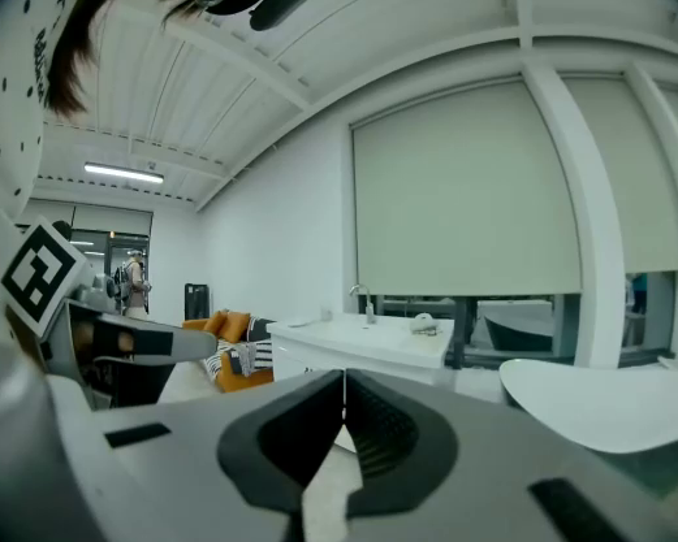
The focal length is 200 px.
distance from camera to pixel (424, 221) (feet) = 4.1
estimated depth of pixel (519, 311) (feet) = 6.3
farther object (pixel (167, 237) | pixel (217, 172)) = pixel (167, 237)
